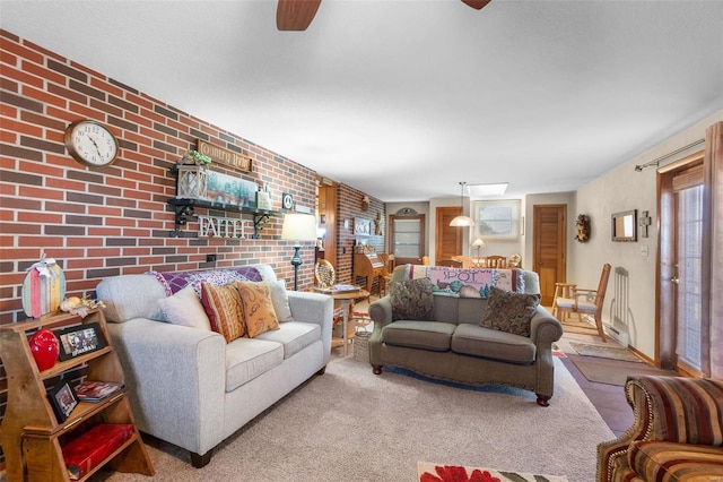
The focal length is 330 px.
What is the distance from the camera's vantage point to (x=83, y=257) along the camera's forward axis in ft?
6.56

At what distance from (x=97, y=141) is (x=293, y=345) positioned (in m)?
1.84

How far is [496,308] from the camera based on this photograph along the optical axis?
9.40ft

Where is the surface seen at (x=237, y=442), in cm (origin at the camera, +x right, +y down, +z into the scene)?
(-73, 119, 195)

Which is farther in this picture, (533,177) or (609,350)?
(533,177)

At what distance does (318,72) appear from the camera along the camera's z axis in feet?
6.55

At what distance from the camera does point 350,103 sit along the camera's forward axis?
243cm

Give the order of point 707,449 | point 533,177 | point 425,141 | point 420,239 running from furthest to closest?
1. point 420,239
2. point 533,177
3. point 425,141
4. point 707,449

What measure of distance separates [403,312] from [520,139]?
79.8 inches

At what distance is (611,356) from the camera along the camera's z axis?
355cm

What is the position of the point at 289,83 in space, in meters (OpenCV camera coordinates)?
(-0.46, -1.02, 2.13)

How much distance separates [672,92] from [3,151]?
393 centimetres

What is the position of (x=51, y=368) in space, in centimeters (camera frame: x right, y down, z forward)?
(-136, 56, 145)

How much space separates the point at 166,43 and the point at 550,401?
3.44m

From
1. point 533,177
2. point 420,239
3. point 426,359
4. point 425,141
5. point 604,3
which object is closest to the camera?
point 604,3

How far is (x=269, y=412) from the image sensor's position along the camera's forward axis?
2.30 metres

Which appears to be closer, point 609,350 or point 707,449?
point 707,449

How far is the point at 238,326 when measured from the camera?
236 cm

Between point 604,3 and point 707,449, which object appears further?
point 604,3

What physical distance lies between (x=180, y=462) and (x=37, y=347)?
0.92 m

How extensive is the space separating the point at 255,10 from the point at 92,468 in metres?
2.19

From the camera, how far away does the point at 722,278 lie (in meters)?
2.20

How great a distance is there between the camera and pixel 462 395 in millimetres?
2596
